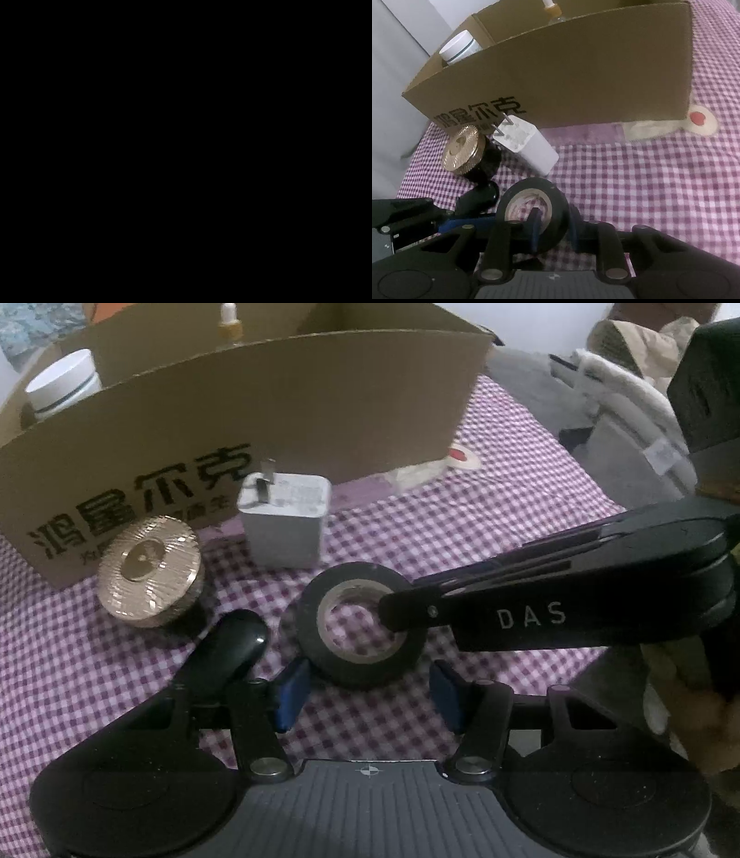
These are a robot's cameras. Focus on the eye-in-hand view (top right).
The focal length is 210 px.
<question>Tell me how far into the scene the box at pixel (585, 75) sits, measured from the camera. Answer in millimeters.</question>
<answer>approximately 154 mm</answer>
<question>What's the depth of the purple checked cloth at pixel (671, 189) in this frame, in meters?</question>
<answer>approximately 0.142 m</answer>
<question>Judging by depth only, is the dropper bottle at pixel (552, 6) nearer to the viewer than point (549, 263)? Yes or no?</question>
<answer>no</answer>
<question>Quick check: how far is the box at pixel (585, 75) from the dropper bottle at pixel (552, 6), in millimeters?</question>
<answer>approximately 146 mm</answer>
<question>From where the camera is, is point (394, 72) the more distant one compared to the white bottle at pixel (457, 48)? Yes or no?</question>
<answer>yes</answer>
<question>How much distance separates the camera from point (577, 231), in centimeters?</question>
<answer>approximately 9.6 cm</answer>
